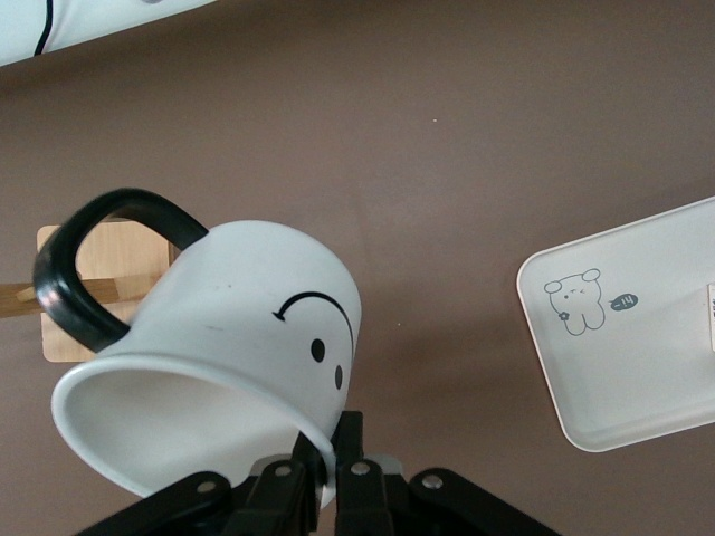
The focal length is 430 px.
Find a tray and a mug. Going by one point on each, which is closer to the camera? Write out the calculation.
Tray: at (619, 307), depth: about 45.1 cm
Mug: at (229, 362), depth: about 12.1 cm
Compare the depths: 12.1 < 45.1
Answer: mug
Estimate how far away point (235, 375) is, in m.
0.118
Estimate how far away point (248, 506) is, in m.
0.097
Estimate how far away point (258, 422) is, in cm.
18.5
